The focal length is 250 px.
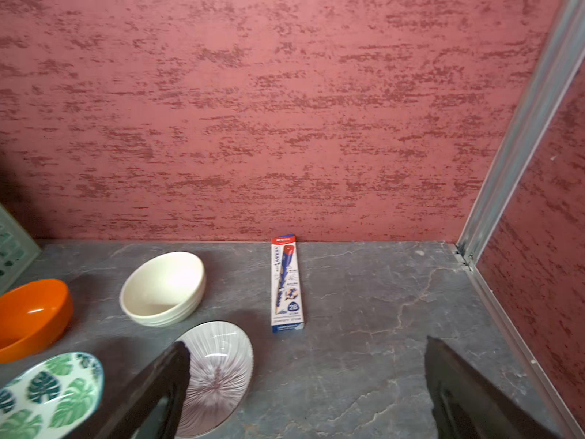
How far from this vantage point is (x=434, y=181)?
44.5 centimetres

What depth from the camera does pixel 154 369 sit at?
81 mm

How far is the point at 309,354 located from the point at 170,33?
0.462m

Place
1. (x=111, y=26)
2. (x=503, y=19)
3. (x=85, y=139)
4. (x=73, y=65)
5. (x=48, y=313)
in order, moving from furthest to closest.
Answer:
(x=85, y=139) → (x=48, y=313) → (x=73, y=65) → (x=111, y=26) → (x=503, y=19)

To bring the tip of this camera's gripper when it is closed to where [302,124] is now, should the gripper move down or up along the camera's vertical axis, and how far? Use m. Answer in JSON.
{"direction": "up", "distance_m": 0.196}

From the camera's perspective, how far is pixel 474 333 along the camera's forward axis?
35.2 cm

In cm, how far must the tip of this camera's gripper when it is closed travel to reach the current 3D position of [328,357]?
28.3

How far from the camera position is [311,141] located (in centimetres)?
41.9

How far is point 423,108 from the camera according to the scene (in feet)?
1.233

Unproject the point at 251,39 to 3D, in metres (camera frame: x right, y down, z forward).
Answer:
(-0.056, -0.234, 0.342)

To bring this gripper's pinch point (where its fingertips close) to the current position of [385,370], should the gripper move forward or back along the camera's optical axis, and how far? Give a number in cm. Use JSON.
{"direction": "forward", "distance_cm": 23.0}

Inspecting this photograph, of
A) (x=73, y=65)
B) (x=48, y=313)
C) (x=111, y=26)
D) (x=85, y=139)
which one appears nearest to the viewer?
(x=111, y=26)

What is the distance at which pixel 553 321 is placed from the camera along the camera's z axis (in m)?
0.338

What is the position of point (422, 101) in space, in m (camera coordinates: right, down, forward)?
(0.203, -0.170, 0.370)

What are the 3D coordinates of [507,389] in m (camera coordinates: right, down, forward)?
(0.269, 0.198, 0.297)

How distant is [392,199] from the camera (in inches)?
18.63

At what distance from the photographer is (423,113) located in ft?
1.248

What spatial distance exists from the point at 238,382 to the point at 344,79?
16.35 inches

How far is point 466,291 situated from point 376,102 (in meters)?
0.329

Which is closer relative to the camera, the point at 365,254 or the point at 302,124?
the point at 302,124

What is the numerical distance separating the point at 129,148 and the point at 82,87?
101mm

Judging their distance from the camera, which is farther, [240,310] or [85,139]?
[85,139]

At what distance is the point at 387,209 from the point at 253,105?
0.310 meters

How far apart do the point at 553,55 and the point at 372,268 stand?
0.382 meters

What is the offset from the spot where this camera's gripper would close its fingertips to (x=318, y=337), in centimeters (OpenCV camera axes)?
(3.5, 11.4, 26.9)

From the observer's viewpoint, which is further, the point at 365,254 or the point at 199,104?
the point at 365,254

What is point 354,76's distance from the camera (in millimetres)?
358
